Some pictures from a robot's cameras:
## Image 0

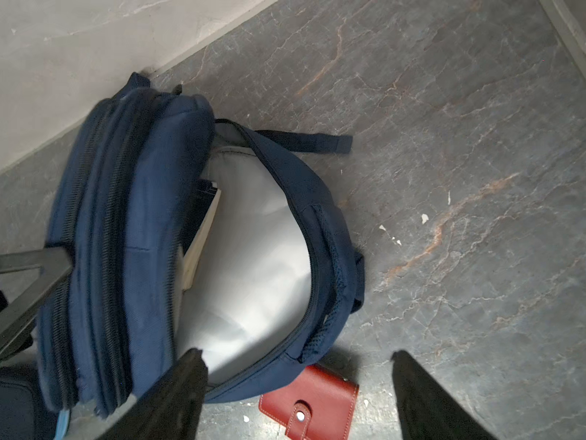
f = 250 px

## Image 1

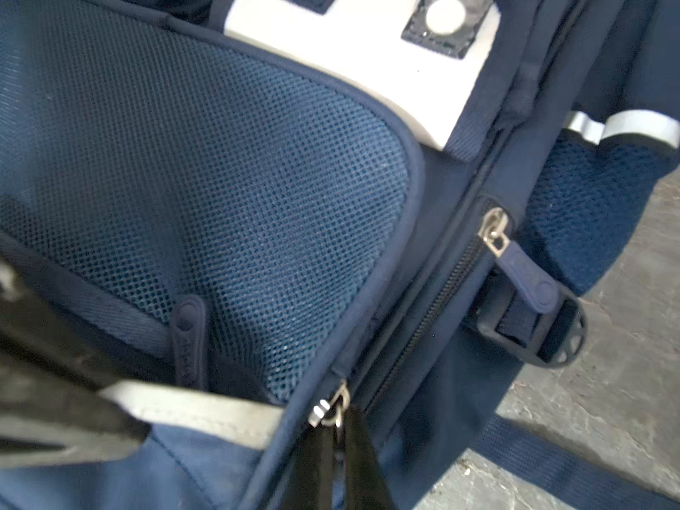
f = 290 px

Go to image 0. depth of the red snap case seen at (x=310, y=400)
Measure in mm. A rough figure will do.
270 mm
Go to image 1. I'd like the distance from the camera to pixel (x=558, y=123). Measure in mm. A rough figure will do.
96 mm
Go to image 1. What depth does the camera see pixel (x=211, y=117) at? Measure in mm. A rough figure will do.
96 mm
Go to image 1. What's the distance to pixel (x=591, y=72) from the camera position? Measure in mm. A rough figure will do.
103 mm
